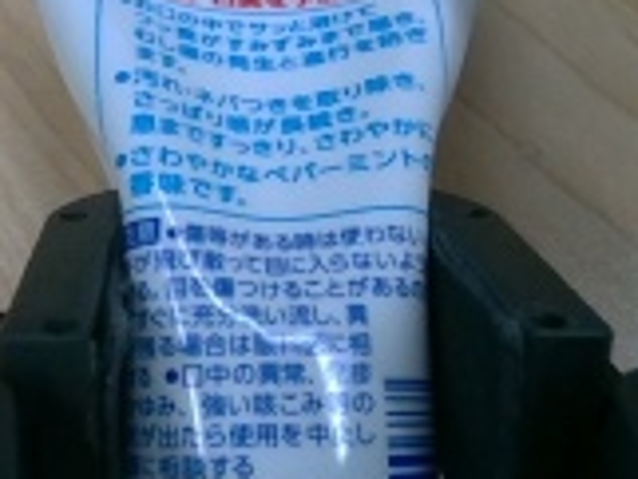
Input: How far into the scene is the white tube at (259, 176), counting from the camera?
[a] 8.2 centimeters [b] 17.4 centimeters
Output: a
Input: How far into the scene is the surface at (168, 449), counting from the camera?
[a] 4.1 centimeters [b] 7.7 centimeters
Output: b
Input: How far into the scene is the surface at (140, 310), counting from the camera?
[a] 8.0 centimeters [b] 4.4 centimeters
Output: a
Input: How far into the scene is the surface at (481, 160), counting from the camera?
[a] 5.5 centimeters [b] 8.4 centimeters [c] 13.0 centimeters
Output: c
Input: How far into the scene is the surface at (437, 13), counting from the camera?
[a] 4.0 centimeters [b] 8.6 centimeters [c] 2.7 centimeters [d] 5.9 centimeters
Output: b
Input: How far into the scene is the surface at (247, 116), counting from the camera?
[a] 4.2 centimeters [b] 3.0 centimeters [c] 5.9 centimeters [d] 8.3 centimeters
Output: d
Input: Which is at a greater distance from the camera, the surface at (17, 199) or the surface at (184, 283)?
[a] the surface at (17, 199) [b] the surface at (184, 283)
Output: a
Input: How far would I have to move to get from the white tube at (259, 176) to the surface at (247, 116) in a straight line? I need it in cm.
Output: 0.6 centimeters
